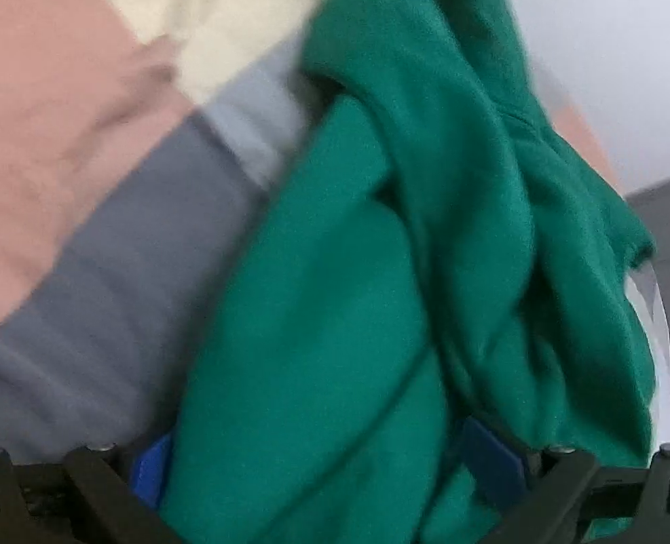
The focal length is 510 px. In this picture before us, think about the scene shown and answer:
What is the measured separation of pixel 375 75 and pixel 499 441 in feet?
0.627

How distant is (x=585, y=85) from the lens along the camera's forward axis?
5.110 feet

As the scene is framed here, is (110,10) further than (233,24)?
No

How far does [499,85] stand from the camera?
34.3 cm

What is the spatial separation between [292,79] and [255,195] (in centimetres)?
9.1

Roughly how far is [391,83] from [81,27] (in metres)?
0.150

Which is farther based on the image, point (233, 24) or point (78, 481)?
point (233, 24)

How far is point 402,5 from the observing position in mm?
266

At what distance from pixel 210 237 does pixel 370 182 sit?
7.8cm

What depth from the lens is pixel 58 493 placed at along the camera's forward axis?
0.264ft

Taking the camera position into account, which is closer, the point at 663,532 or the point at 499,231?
the point at 663,532

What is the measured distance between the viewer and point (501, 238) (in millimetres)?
250

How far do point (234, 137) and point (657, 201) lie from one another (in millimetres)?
2071

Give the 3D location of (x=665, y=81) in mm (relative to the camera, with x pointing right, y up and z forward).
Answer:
(1170, 702, 1433)

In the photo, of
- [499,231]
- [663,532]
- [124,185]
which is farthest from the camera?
[499,231]

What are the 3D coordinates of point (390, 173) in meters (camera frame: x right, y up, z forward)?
(0.027, 0.048, 0.245)

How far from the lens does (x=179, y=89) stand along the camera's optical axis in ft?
0.710

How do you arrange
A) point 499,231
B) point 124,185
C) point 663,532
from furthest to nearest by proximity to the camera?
point 499,231, point 124,185, point 663,532

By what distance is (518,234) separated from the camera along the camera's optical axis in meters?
0.253

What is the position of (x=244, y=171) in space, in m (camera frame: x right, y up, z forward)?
(-0.041, 0.046, 0.228)

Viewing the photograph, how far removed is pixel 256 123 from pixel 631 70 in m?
1.735

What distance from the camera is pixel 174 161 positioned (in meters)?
0.202

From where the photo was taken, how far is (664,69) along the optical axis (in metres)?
1.397
